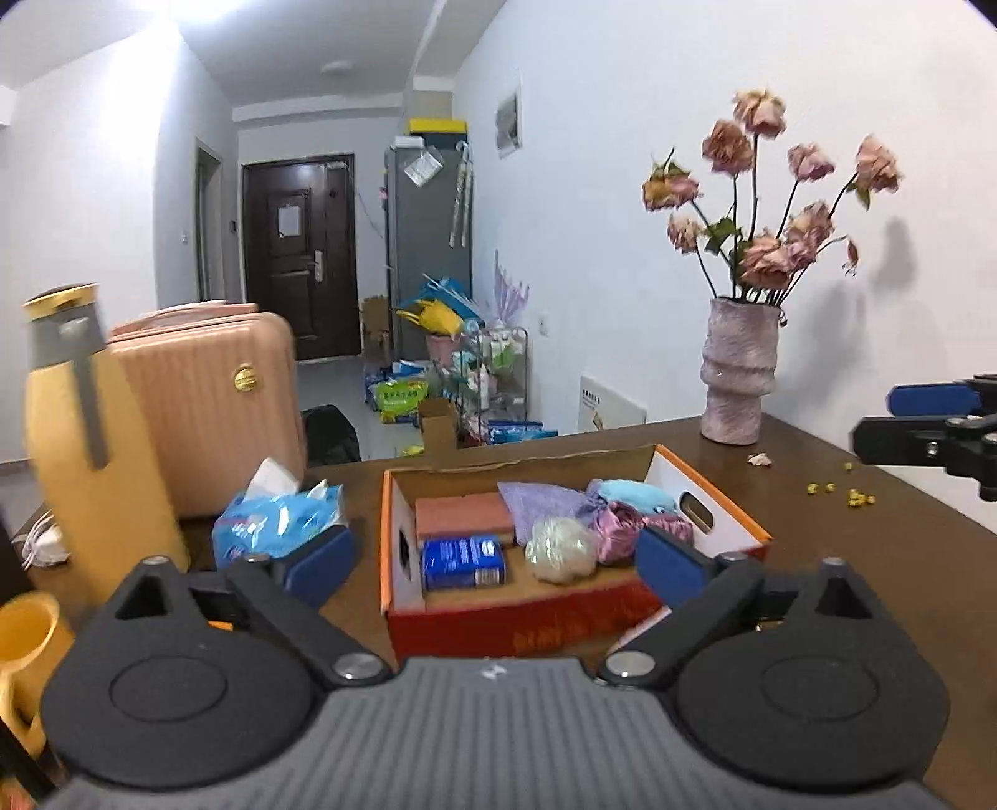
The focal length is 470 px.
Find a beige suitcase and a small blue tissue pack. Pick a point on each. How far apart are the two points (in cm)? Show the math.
Beige suitcase: at (209, 372), depth: about 43.7 cm
Small blue tissue pack: at (462, 561), depth: about 41.1 cm
Difference in the image plane: about 33.3 cm
Depth difference = 43.7 - 41.1 = 2.6 cm
Straight-line distance = sqrt(difference in the image plane^2 + depth difference^2) = sqrt(33.3^2 + 2.6^2) = 33.4 cm
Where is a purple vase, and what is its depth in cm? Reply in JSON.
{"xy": [742, 333], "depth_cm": 64.3}
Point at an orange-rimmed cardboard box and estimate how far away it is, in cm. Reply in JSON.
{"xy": [521, 617], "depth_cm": 30.9}
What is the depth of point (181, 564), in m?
0.390
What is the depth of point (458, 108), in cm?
290.2
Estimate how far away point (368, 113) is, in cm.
380.6
